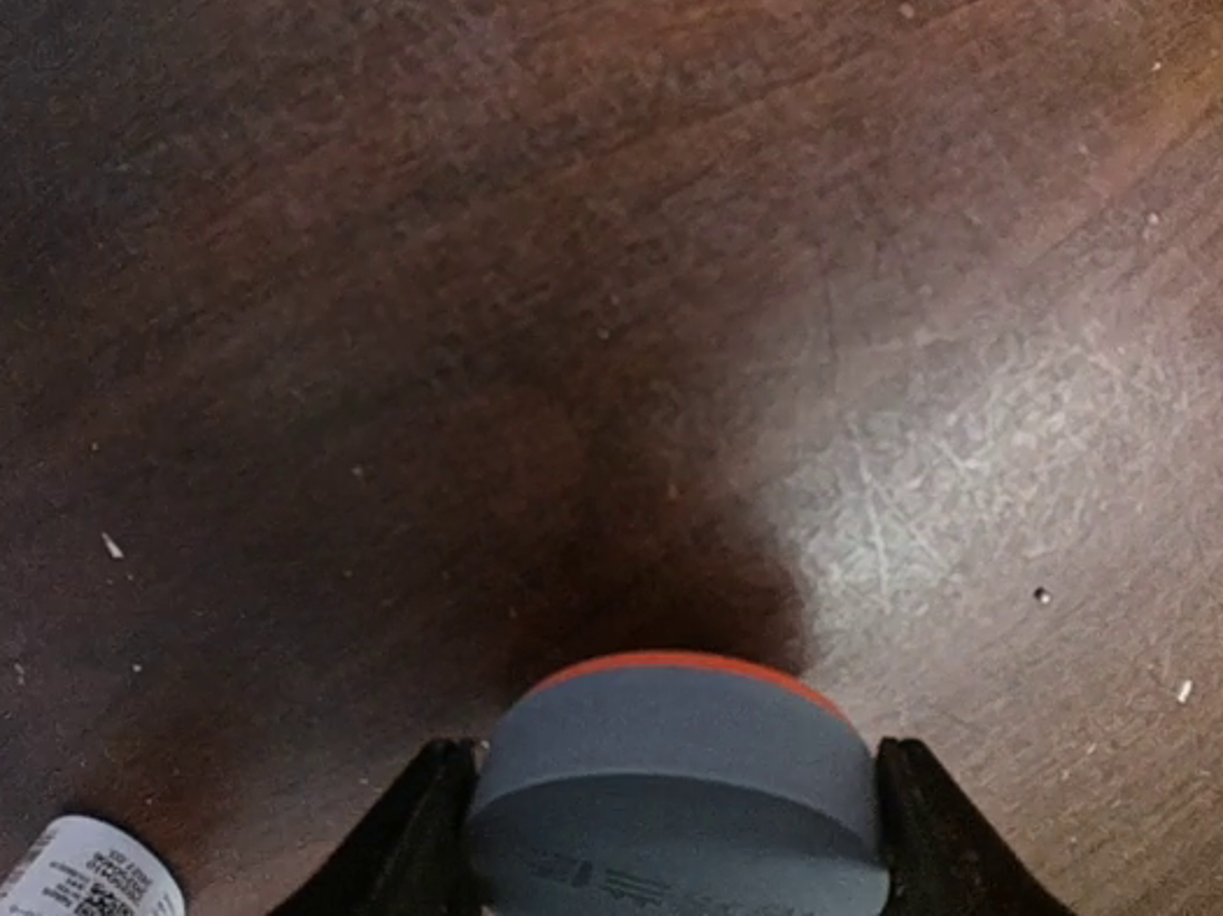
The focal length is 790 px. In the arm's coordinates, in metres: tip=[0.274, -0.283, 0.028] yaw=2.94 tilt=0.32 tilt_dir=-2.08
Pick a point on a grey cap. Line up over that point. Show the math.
Grey cap: at (679, 777)
Going straight down, the gripper lands at: (672, 787)
Error right in the picture ≈ -0.002 m
Error up in the picture ≈ 0.018 m
Picture right, in the arm's axes = (cos(yaw), sin(yaw)) = (cos(2.94), sin(2.94)) = (-0.980, 0.200)
Picture up, in the arm's axes = (-sin(yaw), cos(yaw)) = (-0.200, -0.980)
Move = error right × picture right + error up × picture up = -0.002 × (-0.980, 0.200) + 0.018 × (-0.200, -0.980) = (-0.002, -0.018) m
New position = tip + move = (0.274, -0.283) + (-0.002, -0.018) = (0.272, -0.301) m
Length of the move = √((-0.002)² + (-0.018)²) = 0.018 m
Lined up before the move (within 0.02 m)? 0.018 < 0.02, so yes
